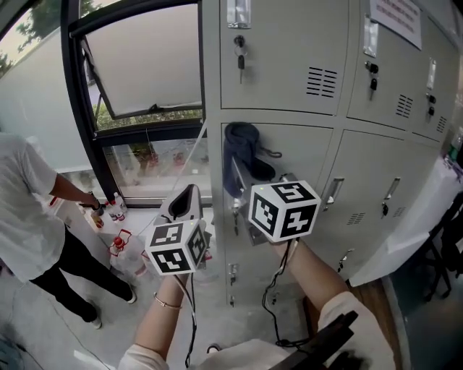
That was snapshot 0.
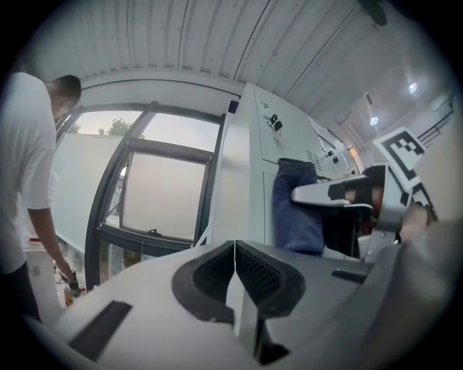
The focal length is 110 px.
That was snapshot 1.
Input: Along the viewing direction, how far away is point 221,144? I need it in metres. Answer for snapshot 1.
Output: 0.967 meters
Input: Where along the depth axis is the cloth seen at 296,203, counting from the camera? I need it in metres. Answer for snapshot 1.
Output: 0.143 meters
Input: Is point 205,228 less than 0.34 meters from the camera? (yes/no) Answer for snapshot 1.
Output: No
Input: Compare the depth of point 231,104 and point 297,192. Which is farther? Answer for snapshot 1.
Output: Point 231,104
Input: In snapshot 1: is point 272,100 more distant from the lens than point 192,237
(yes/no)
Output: No
